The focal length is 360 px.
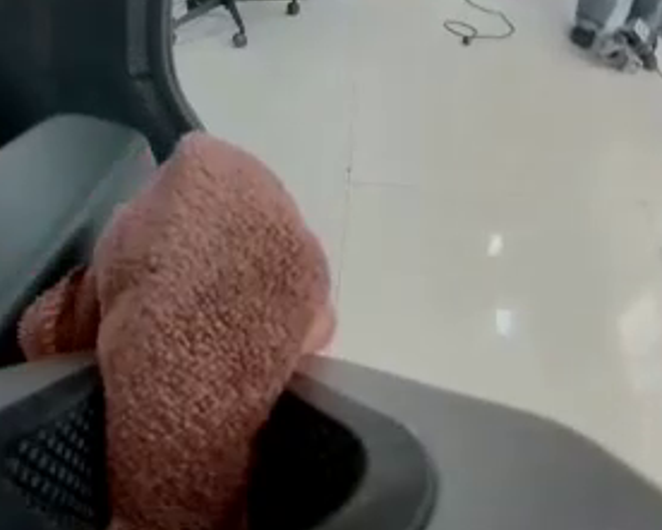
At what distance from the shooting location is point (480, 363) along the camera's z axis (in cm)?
74.1

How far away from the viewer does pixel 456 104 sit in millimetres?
1141

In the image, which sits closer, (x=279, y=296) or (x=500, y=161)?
(x=279, y=296)

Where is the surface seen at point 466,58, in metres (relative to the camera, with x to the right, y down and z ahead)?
(0.566, -0.735, 1.292)

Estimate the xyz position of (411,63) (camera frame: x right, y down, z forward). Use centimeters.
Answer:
(34.0, -71.5, 126.5)

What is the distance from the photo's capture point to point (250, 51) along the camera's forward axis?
1.295 meters

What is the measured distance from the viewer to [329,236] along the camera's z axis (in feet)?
2.860

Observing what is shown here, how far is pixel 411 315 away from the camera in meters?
0.784

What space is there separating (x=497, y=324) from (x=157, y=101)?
2.467 feet

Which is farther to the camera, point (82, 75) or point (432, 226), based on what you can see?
point (432, 226)

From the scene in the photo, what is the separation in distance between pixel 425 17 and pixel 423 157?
36.79 inches

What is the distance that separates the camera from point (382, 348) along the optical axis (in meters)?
0.745

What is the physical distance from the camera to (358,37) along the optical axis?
53.63 inches

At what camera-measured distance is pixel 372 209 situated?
3.006 ft

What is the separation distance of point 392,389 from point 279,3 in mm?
2010

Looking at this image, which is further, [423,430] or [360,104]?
[360,104]

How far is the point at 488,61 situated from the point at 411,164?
687 millimetres
